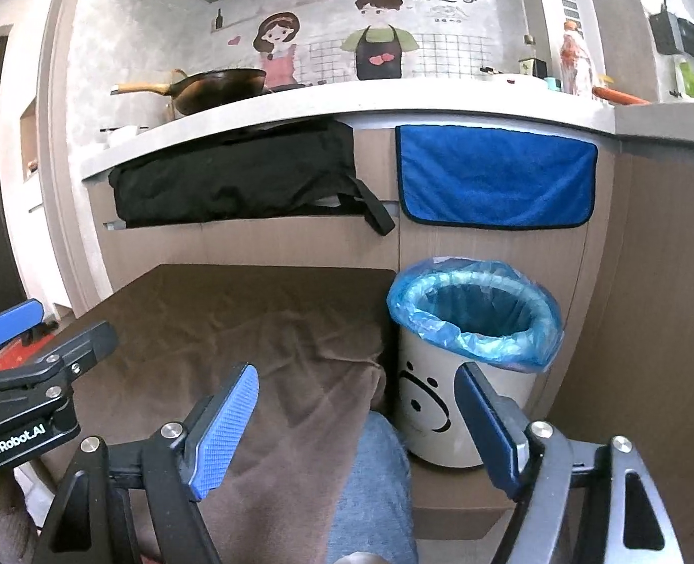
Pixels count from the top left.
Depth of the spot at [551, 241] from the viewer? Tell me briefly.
About 473 millimetres.
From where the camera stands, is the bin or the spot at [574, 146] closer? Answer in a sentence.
The bin is in front.
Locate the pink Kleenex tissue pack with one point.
I don't see a pink Kleenex tissue pack.
